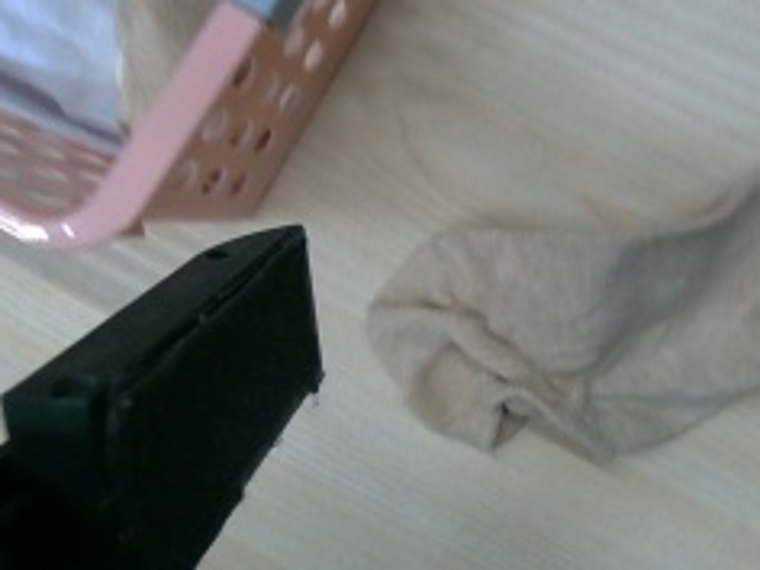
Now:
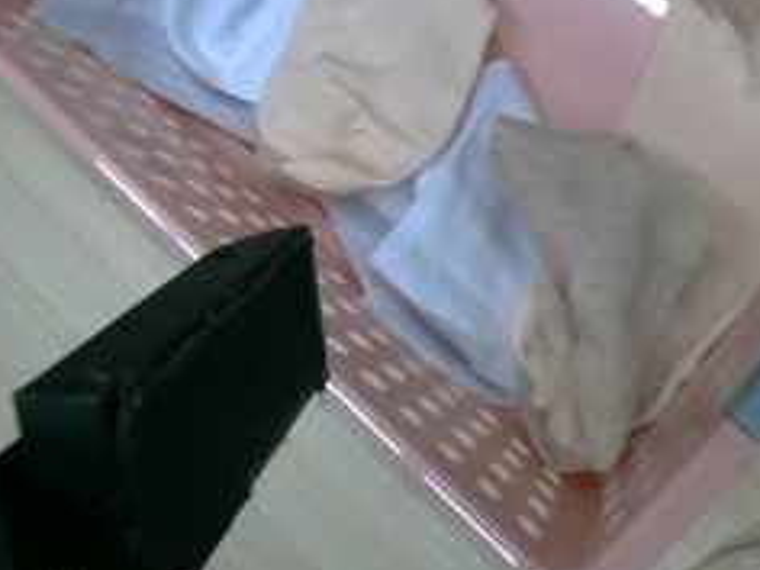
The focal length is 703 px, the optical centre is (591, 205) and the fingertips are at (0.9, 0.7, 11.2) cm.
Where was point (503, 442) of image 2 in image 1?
[90, 169]
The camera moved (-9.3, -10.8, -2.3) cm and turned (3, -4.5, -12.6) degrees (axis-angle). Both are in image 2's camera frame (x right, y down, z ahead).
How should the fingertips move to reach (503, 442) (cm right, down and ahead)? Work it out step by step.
Match in image 1: (90, 169)
Lens distortion: small
With the camera's turn undone = (90, 169) rotated by (-3, 4.5, 12.6) degrees = (185, 110)
Shift in y = 110 - 442 = -332 px
Pixels from centre = 110 - 205 = -95 px
Depth = (focal length · move down - pixels from centre · move ahead) / shift = (703 · (-10.8) - (-95) · (-2.3)) / (-332) = (-7592.4 - 218.5) / (-332) = -7810.9 / (-332) = 23.5 cm
Right of the camera = (x - centre x) · depth / focal length = (503 - 591) · 23.5 / 703 = -2.9 cm
Down from the camera = (y - centre y) · depth / focal length = (442 - 205) · 23.5 / 703 = 7.9 cm
From the fingertips = (right, down, depth) - fingertips = (-2.9, 7.9, 23.5) - (0.9, 0.7, 11.2) = (-3.8, 7.2, 12.3) cm
Between the fingers? no
